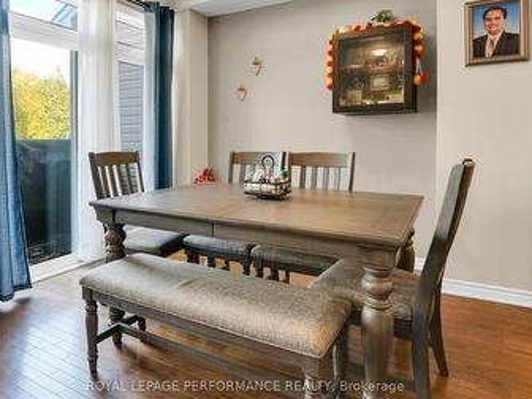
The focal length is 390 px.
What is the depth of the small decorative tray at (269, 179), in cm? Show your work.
Opposite edges: (242, 184), (291, 184)
Real size ≈ 26.6 cm
Apparent size = 291 − 242 = 49 px
Distance from the camera = focal length × real size / apparent size = 390 × 26.6 / 49 = 211.7 cm
